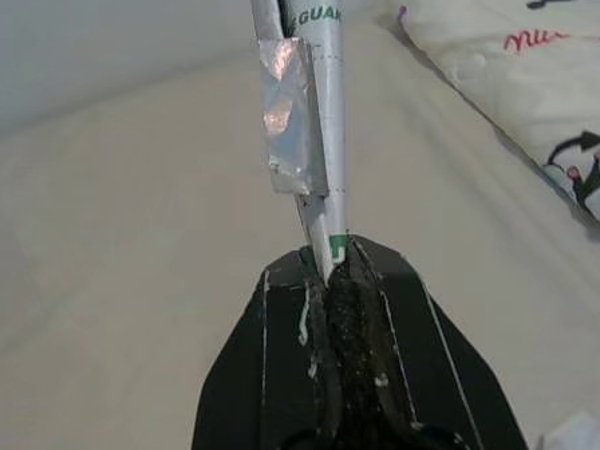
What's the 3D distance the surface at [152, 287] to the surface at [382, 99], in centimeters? 33.8cm
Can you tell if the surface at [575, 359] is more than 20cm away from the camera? Yep
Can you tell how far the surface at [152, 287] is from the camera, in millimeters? 493mm
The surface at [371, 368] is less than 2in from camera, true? Nope
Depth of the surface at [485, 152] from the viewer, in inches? 21.1in
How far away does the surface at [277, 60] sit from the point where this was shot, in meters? 0.103m
